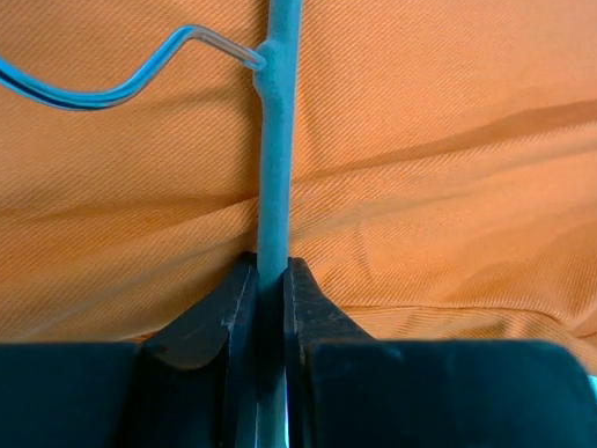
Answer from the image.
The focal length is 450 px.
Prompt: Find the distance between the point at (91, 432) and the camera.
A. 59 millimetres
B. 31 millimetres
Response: B. 31 millimetres

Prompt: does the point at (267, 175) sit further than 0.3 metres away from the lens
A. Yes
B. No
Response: B. No

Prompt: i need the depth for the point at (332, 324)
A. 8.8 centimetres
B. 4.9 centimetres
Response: A. 8.8 centimetres

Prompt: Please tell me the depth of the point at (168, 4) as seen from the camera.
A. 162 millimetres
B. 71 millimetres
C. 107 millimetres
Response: C. 107 millimetres

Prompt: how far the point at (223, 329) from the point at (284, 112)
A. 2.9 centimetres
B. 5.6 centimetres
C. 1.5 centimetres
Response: B. 5.6 centimetres

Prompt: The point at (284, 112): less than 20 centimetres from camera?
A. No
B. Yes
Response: B. Yes

